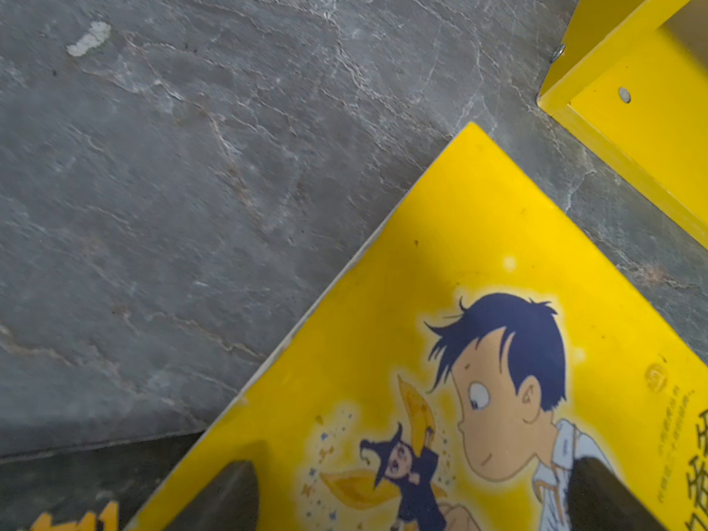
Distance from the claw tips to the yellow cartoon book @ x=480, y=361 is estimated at 4.6 cm.
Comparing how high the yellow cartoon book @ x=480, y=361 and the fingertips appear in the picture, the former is higher.
